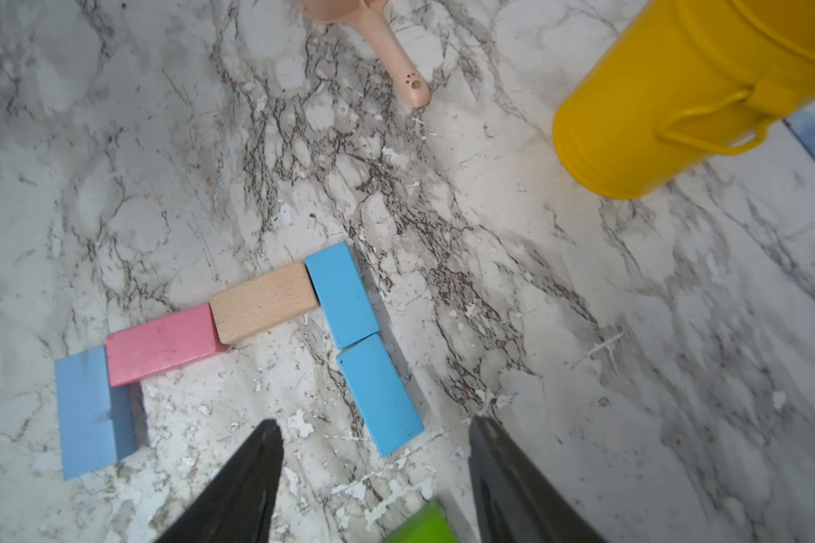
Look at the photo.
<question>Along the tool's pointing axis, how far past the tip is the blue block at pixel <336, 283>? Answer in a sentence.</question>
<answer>Only counting the approach direction, the blue block at pixel <336, 283> is forward of the fingertip plane by 10.8 cm.</answer>
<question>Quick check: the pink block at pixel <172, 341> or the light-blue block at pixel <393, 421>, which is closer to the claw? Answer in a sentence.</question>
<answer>Between the pink block at pixel <172, 341> and the light-blue block at pixel <393, 421>, the end effector is closest to the light-blue block.</answer>
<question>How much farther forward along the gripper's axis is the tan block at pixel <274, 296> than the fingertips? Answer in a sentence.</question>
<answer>To be level with the tan block at pixel <274, 296>, the gripper must still advance 10.1 cm.</answer>
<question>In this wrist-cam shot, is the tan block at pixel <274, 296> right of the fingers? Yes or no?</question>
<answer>no</answer>
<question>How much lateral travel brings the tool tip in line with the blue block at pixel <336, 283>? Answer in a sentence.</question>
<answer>The left-right offset of the blue block at pixel <336, 283> with respect to the end effector is 2.1 cm left.</answer>
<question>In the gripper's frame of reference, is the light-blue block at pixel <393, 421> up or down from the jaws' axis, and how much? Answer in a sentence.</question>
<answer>The gripper's vertical error to the light-blue block at pixel <393, 421>, expressed in its own frame, is 6.9 cm down.</answer>
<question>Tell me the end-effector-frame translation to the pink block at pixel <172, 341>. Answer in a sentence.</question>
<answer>In the end effector's own frame, reaching the pink block at pixel <172, 341> takes a move of 11.7 cm left, 3.4 cm down and 8.2 cm forward.</answer>
